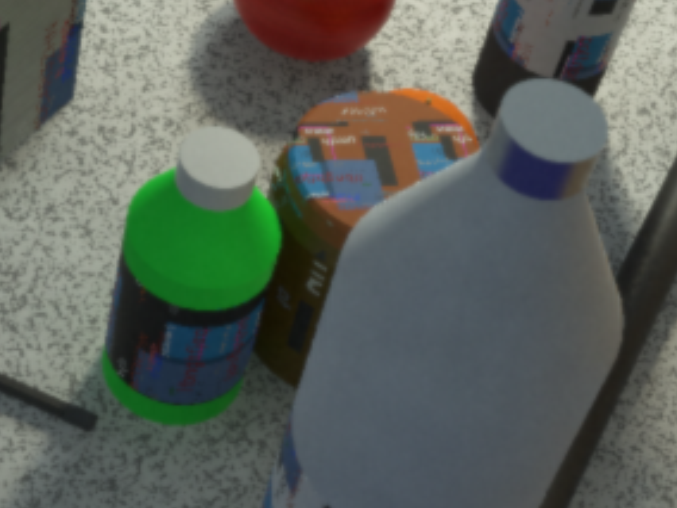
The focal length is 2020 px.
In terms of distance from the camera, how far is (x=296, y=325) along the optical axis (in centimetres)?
82.1

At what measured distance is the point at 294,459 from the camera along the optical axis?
0.651 meters

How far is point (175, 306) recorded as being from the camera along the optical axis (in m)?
0.772

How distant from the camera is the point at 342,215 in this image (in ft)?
2.547

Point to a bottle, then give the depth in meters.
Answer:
[191,282], 0.761 meters

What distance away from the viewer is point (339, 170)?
0.790 metres

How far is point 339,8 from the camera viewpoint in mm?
929

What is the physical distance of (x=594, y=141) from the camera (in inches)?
21.32

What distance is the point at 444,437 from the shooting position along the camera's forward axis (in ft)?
1.922
